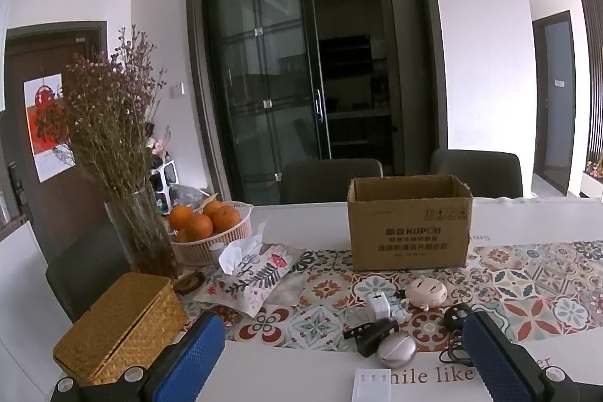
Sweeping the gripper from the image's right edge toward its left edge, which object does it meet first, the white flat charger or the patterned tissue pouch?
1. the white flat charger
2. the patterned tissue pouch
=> 1.
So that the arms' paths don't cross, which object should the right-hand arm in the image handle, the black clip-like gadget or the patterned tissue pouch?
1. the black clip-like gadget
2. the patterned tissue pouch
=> 1.
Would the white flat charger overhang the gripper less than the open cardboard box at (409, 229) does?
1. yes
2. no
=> 1.
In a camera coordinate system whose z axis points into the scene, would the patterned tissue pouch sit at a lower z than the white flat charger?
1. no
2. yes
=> 1.
